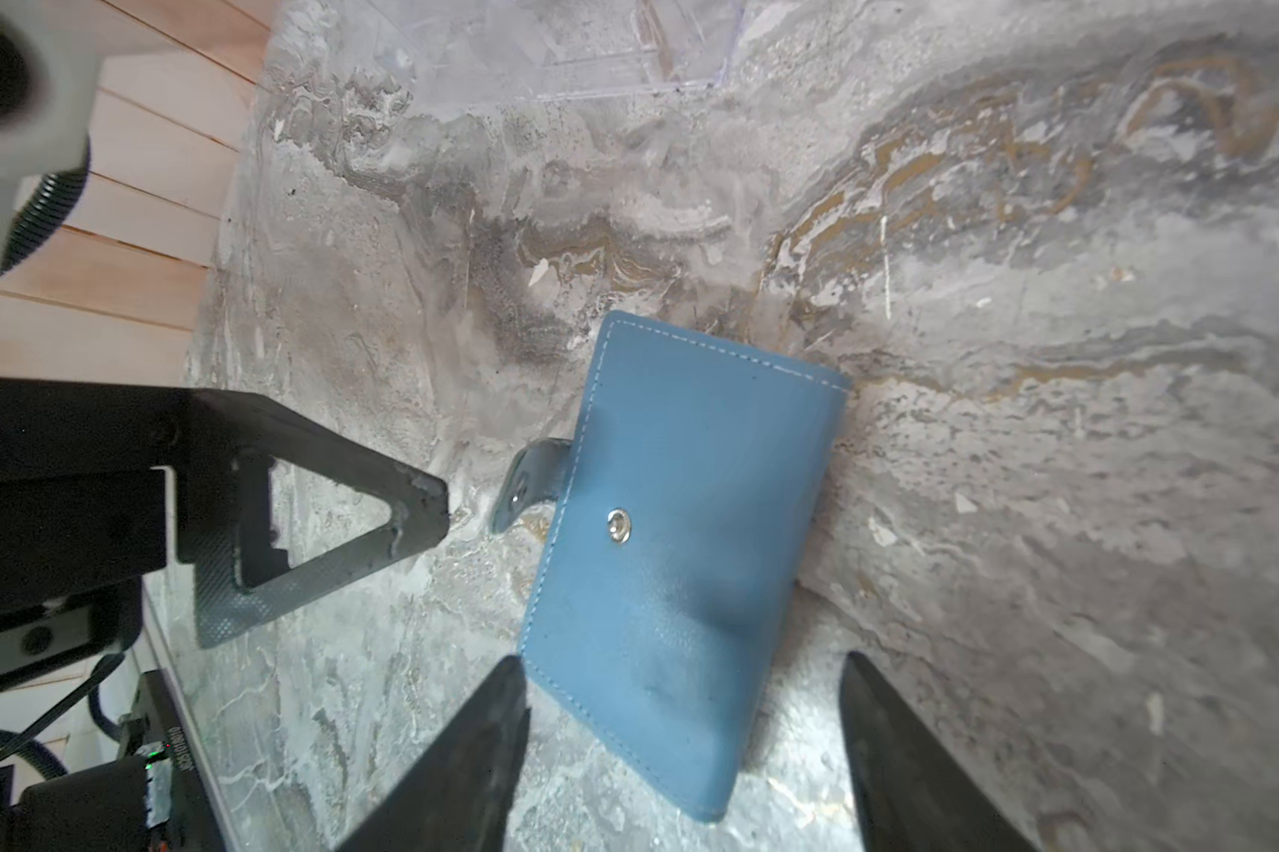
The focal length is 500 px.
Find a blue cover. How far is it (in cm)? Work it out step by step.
Pixel: (707, 426)
Opposite edges: (614, 751), (729, 342)
Size in the image = sqrt((729 - 614)^2 + (751 - 342)^2) = 425 px
Physical size: about 10.3 cm
Depth = focal length * physical size / size in the image = 500 * 10.3 / 425 = 12.1 cm
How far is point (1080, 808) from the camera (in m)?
0.096
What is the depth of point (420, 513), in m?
0.132
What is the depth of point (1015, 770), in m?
0.102
